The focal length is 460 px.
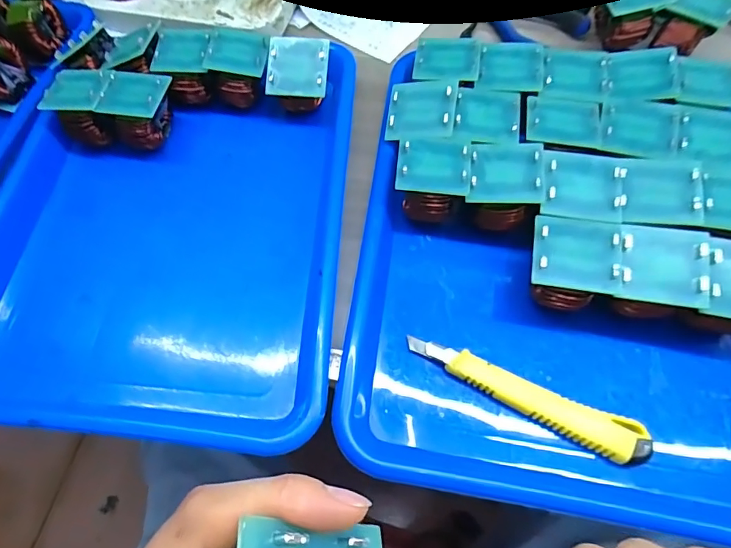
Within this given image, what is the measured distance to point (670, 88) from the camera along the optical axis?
344 mm

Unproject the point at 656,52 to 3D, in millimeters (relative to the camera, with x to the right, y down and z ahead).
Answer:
(207, -159, 357)

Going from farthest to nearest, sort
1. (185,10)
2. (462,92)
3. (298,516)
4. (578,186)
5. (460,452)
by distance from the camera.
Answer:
(185,10) > (462,92) > (578,186) > (460,452) > (298,516)

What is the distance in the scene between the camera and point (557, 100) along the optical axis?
34.3 cm

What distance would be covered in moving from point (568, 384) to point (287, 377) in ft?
0.552

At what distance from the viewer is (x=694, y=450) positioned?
0.894 feet

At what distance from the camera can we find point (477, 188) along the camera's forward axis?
1.000 feet

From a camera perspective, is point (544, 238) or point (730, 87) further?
point (730, 87)

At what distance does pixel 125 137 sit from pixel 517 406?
13.51 inches

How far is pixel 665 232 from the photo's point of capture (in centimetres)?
28.8

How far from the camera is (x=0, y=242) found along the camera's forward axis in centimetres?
30.3

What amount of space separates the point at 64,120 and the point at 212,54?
127 millimetres

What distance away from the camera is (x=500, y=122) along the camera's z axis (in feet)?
1.084

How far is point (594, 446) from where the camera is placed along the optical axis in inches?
10.51

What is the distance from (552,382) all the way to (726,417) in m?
0.093

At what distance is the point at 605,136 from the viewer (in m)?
0.326

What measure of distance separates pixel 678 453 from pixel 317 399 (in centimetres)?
20.0

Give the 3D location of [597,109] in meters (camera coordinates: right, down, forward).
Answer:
(0.159, -0.114, 0.338)

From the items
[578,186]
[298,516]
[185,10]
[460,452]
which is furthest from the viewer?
[185,10]

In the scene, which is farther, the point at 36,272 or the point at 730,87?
the point at 730,87

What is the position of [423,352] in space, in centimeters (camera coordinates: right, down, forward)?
(3.4, 4.9, 29.0)

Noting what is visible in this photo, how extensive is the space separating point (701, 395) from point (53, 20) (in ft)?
1.897
